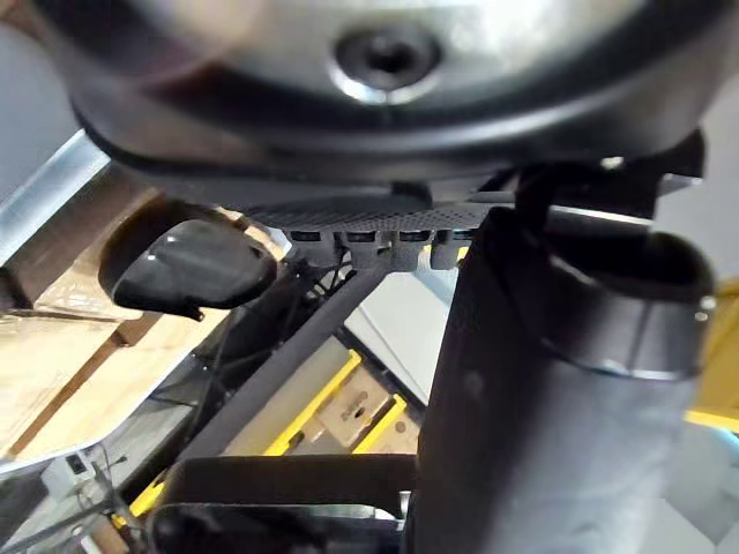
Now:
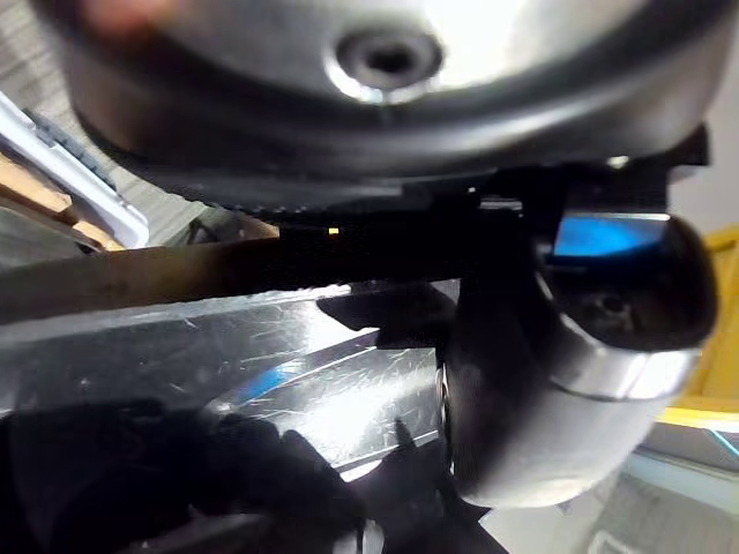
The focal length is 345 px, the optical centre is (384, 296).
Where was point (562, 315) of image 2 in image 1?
on the gripper
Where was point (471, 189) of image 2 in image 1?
on the gripper
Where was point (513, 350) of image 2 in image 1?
on the gripper
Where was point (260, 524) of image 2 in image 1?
out of view
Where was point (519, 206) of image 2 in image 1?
on the gripper
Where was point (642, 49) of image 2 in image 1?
on the gripper
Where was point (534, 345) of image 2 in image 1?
on the gripper
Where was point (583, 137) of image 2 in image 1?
on the gripper
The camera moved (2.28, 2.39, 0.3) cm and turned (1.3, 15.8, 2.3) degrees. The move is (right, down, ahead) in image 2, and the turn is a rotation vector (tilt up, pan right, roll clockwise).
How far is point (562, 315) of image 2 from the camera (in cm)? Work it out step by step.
Match in image 1: it moves with the camera, so can't triangulate
Depth by eye ≈ 5.1 cm
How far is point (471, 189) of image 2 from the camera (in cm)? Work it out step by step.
Match in image 1: it moves with the camera, so can't triangulate
Depth by eye ≈ 5.9 cm
